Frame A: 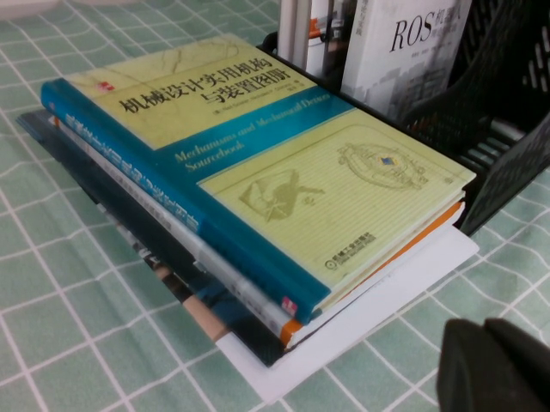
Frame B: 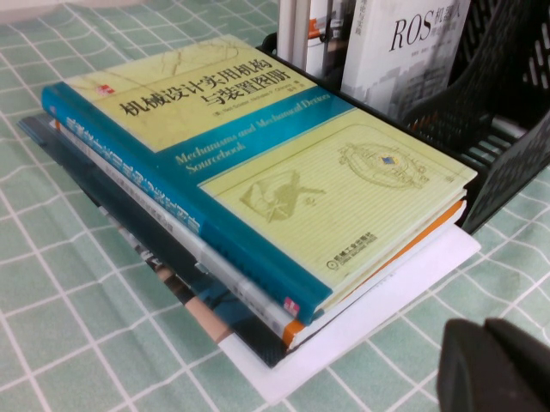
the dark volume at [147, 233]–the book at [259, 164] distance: 9 cm
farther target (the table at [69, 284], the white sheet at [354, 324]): the table
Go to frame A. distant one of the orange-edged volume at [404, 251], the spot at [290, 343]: the orange-edged volume at [404, 251]
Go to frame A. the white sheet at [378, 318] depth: 32 cm
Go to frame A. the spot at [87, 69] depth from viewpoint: 56 cm
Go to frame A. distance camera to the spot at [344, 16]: 44 cm
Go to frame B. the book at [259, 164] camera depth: 35 cm
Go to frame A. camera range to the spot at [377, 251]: 30 cm
